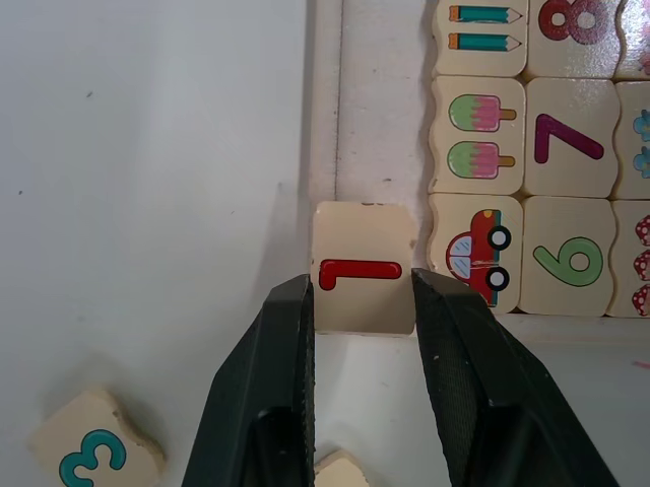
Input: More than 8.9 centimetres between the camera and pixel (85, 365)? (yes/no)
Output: Yes
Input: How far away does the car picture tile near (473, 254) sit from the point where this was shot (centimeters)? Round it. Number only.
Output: 12
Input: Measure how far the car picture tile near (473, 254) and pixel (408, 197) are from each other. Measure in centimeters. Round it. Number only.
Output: 3
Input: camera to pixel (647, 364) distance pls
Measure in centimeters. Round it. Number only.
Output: 13
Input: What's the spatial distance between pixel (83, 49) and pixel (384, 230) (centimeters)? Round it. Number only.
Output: 11
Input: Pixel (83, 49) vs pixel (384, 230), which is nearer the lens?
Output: pixel (384, 230)
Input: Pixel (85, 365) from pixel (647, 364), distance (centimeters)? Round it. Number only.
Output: 18
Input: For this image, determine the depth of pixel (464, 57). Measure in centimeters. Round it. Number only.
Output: 12
